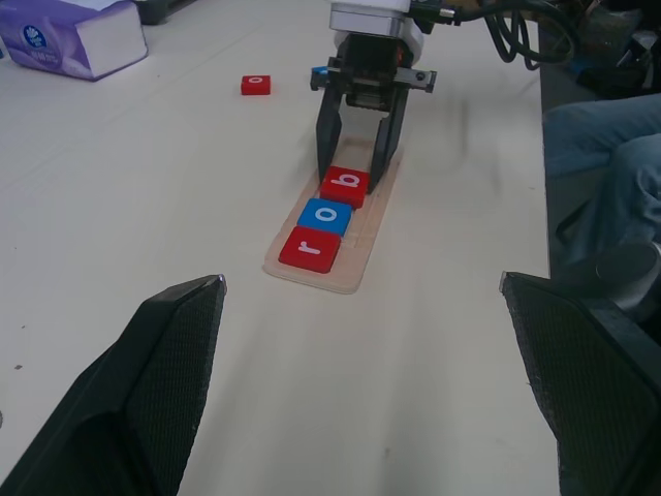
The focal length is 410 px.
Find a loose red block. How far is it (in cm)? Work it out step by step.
Pixel: (255, 86)
Edges: (241, 85), (271, 85)
Span in pixels = 271 − 241 = 30 px
Real span ≈ 2.7 cm
Depth = focal length × real span / span in pixels = 410 × 2.7 / 30 = 36.9 cm
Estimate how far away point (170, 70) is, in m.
0.414
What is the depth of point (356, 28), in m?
0.246
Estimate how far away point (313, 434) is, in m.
0.158
